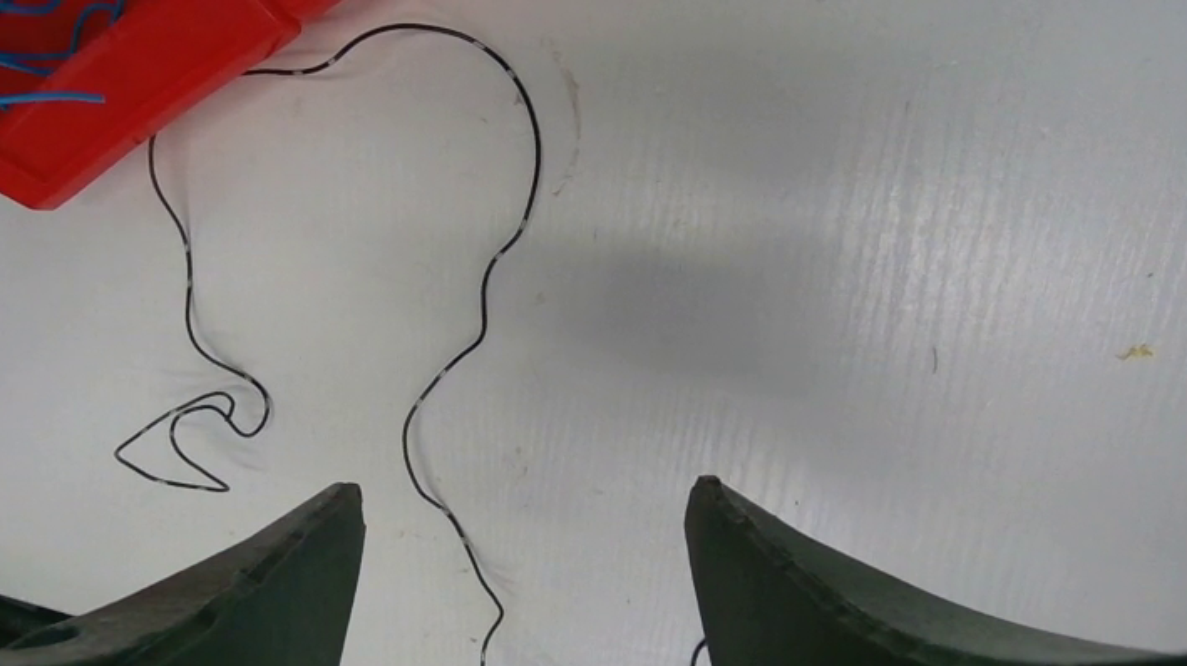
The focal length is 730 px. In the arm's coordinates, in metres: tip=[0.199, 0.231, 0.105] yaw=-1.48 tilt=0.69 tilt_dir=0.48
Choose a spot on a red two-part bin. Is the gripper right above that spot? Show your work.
Red two-part bin: pixel (176, 49)
Going straight down, the gripper lands at: (614, 396)
Error right in the picture ≈ -0.124 m
Error up in the picture ≈ 0.105 m
Picture right, in the arm's axes = (cos(yaw), sin(yaw)) = (cos(-1.48), sin(-1.48)) = (0.091, -0.996)
Picture up, in the arm's axes = (-sin(yaw), cos(yaw)) = (0.996, 0.091)
Move = error right × picture right + error up × picture up = -0.124 × (0.091, -0.996) + 0.105 × (0.996, 0.091) = (0.093, 0.133) m
New position = tip + move = (0.199, 0.231) + (0.093, 0.133) = (0.292, 0.364) m
Distance to move = √(0.093² + 0.133²) = 0.162 m
Lined up (within 0.02 m)? 0.162 ≥ 0.02, so no
